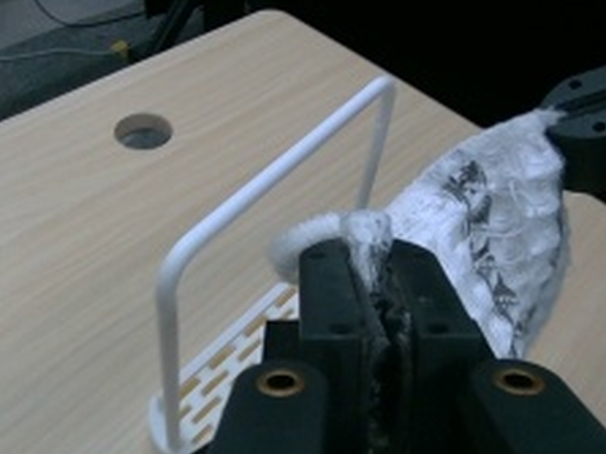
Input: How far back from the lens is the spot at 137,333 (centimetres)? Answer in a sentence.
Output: It's about 38.9 centimetres away.
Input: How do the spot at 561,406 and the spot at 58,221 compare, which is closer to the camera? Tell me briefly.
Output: the spot at 561,406
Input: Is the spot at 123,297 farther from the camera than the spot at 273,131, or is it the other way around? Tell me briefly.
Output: the spot at 273,131
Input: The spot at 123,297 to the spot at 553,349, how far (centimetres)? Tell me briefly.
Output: About 30.8 centimetres, straight-line.
